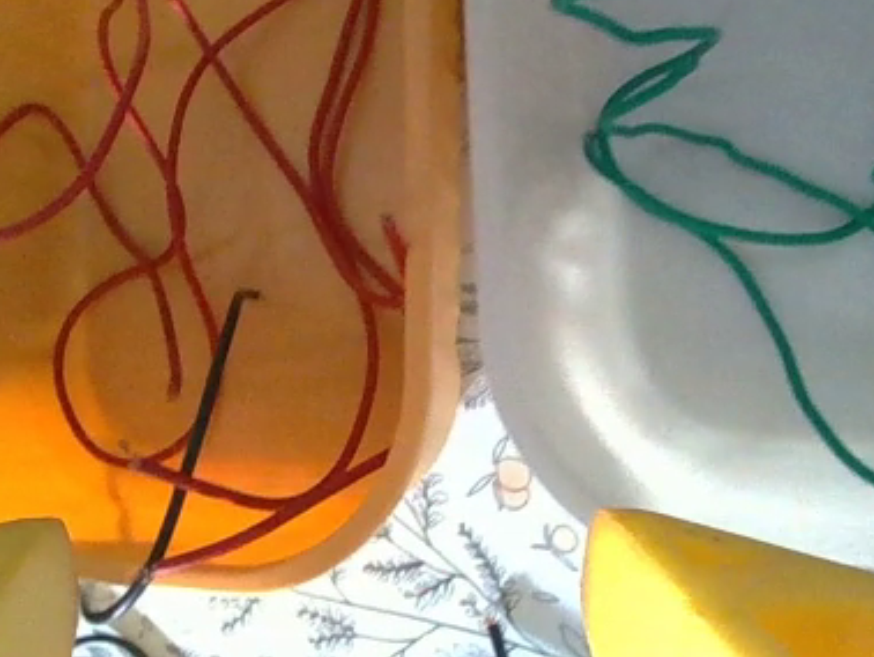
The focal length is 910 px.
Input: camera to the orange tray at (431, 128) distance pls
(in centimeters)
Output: About 19.8 cm from the camera.
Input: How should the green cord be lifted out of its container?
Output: Grip one strand and lift it slowly, so that the loops do not tighten into a tangle.
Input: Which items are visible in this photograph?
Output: Two containers, red, green and black cords or wires, a patterned surface, and yellow gripper fingers
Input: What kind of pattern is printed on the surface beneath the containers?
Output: Fruit and leafy sprigs
